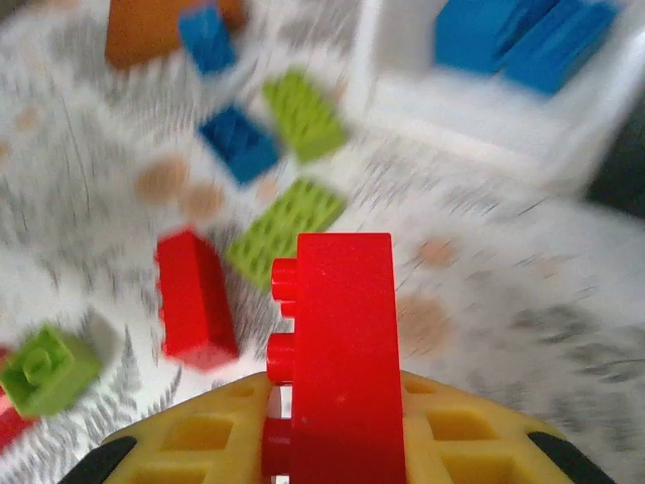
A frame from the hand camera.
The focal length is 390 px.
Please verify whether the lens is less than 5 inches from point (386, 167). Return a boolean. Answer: false
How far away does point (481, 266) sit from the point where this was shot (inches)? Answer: Looks like 7.3 inches.
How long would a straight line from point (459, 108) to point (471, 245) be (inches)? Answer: Close to 2.5 inches.
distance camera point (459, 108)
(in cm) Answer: It's roughly 17.9 centimetres from the lens.
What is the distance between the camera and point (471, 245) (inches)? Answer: About 7.5 inches.
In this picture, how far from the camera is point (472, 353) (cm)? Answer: I'd say 16.7 centimetres.
